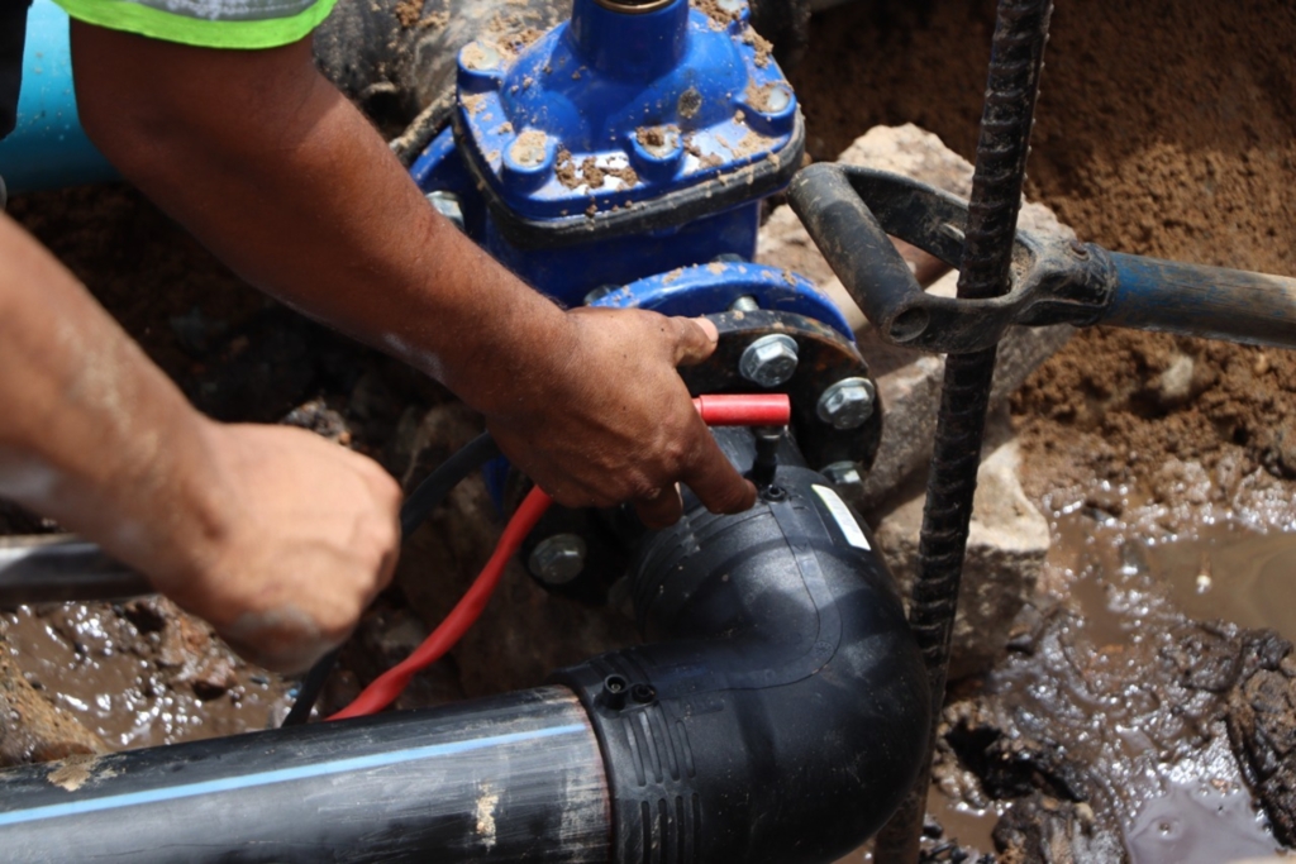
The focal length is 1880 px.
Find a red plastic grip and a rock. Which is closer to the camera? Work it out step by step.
Red plastic grip: pixel (746, 410), depth ≈ 100.3 cm
Rock: pixel (901, 363), depth ≈ 129.4 cm
Compare the depths: 100.3 < 129.4
Closer: red plastic grip
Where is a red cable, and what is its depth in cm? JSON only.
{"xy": [515, 538], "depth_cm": 103.7}
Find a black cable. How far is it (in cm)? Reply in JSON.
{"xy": [408, 529], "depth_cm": 101.1}
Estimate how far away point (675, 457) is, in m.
0.963
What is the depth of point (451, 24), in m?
1.210
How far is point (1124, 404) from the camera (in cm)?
155.3
